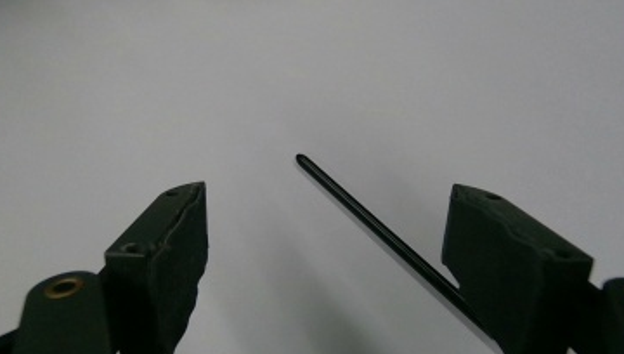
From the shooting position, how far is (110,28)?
25.5 centimetres

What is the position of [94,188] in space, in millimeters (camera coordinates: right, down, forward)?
(-113, 6, 187)

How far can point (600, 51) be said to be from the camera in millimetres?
227

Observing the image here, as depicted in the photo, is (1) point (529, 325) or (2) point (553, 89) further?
(2) point (553, 89)

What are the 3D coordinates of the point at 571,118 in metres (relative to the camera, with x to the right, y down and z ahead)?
(0.134, -0.030, 0.202)

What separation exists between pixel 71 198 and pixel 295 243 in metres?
0.118

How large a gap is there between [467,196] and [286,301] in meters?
0.093

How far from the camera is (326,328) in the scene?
151 mm

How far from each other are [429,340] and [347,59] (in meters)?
0.159

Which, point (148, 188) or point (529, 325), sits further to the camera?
point (148, 188)

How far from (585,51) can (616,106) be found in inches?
1.68

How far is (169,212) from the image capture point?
0.083 metres

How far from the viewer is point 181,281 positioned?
0.080 m

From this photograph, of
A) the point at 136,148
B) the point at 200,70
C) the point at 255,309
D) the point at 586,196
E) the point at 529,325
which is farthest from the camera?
the point at 200,70

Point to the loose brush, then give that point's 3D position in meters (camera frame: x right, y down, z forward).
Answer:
(382, 235), at (0.031, 0.026, 0.171)

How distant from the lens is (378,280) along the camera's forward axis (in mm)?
161

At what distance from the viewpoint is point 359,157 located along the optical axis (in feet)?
0.634

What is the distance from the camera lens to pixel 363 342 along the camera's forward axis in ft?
0.486
